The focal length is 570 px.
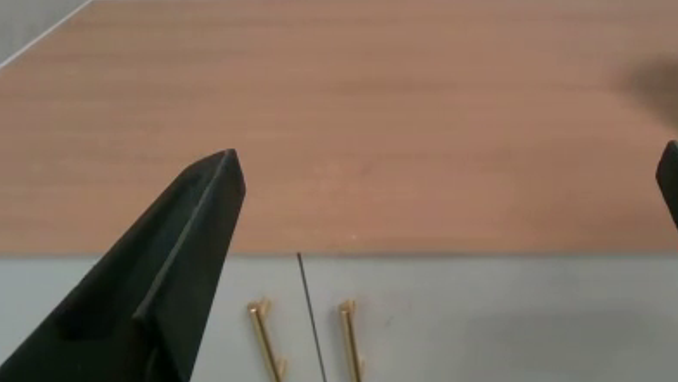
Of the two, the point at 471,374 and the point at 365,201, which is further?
the point at 471,374

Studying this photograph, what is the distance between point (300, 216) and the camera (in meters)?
0.480

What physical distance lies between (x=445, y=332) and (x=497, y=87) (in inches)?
11.35

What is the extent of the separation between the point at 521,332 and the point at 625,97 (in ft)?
0.952

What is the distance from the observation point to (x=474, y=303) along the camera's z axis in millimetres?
508

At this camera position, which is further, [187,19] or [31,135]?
[187,19]

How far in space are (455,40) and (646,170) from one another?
1.155ft

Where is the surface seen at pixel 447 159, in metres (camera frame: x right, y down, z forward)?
(0.104, -0.030, 0.529)

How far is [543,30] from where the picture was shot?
2.526 feet

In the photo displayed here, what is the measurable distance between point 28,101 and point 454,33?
540 mm

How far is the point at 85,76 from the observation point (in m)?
0.747

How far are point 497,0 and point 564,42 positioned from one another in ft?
0.617

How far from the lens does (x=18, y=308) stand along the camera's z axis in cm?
56.3

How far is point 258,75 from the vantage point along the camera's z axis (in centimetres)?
71.0

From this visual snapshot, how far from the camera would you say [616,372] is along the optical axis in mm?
569

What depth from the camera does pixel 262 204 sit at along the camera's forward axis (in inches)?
19.61

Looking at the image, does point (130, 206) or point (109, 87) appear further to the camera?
point (109, 87)

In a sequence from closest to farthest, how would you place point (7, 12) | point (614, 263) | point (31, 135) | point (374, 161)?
point (614, 263) < point (374, 161) < point (31, 135) < point (7, 12)

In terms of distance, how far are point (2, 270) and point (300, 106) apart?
317 millimetres

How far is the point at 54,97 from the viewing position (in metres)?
0.703

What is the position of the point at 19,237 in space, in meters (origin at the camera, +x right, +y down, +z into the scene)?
(-0.261, 0.039, 0.500)

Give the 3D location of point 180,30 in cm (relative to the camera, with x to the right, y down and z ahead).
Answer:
(-22.8, -23.5, 85.6)

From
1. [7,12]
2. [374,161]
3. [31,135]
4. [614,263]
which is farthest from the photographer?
[7,12]
